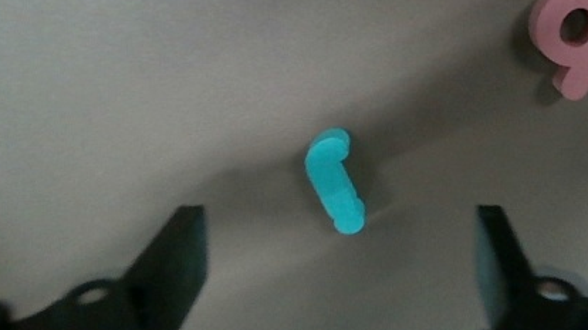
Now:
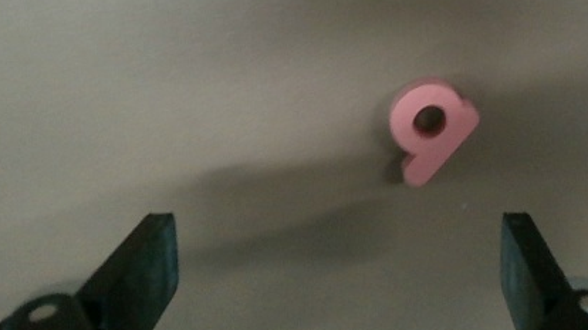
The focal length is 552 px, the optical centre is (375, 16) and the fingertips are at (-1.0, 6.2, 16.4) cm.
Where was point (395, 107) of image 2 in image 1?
[538, 18]
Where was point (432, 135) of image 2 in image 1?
[583, 41]
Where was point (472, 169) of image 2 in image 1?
out of view
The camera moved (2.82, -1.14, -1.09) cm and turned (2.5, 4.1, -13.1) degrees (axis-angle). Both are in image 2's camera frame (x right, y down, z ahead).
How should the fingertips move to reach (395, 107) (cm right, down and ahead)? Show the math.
Same point in image 1: (538, 18)
Lens distortion: small
Corrected for the turn = (538, 18) rotated by (-2.5, -4.1, 13.1) degrees = (489, 74)
Shift in x = 489 - 395 = 94 px
Pixels from centre = 489 - 375 = 114 px
Depth = (focal length * move right - pixels from centre * move ahead) / shift = (552 * 2.82 - 114 * (-1.09)) / 94 = (1556.64 - (-124.26)) / 94 = 1680.9 / 94 = 17.9 cm
Right of the camera = (x - centre x) * depth / focal length = (395 - 375) * 17.9 / 552 = 0.6 cm
Down from the camera = (y - centre y) * depth / focal length = (107 - 16) * 17.9 / 552 = 3.0 cm
From the fingertips = (right, down, depth) - fingertips = (0.6, 3.0, 17.9) - (-1.0, 6.2, 16.4) = (1.6, -3.2, 1.5) cm
Would the fingertips close on that exact spot? no
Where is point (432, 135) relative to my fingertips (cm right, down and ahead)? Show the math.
Same point in image 1: (583, 41)
Lens distortion: small
Corrected for the turn = (583, 41) rotated by (-2.5, -4.1, 13.1) degrees = (527, 105)
Shift in x = 527 - 432 = 95 px
Pixels from centre = 527 - 375 = 152 px
Depth = (focal length * move right - pixels from centre * move ahead) / shift = (552 * 2.82 - 152 * (-1.09)) / 95 = (1556.64 - (-165.68)) / 95 = 1722.32 / 95 = 18.1 cm
Right of the camera = (x - centre x) * depth / focal length = (432 - 375) * 18.1 / 552 = 1.9 cm
Down from the camera = (y - centre y) * depth / focal length = (135 - 16) * 18.1 / 552 = 3.9 cm
From the fingertips = (right, down, depth) - fingertips = (1.9, 3.9, 18.1) - (-1.0, 6.2, 16.4) = (2.9, -2.3, 1.7) cm
Would the fingertips close on that exact spot? no
